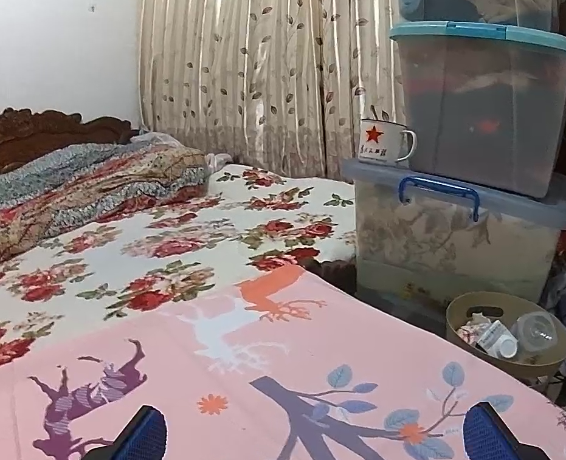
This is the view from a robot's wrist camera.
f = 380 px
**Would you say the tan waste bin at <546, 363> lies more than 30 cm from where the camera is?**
yes

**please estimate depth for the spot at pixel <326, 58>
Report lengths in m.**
Somewhere near 1.42 m.

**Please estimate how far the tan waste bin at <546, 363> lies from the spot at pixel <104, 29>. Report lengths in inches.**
Roughly 110 in.

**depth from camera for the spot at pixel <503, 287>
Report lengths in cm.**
Roughly 59 cm.

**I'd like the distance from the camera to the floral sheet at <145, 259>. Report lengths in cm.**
97 cm from the camera.

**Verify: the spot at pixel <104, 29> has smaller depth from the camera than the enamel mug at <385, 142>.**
no

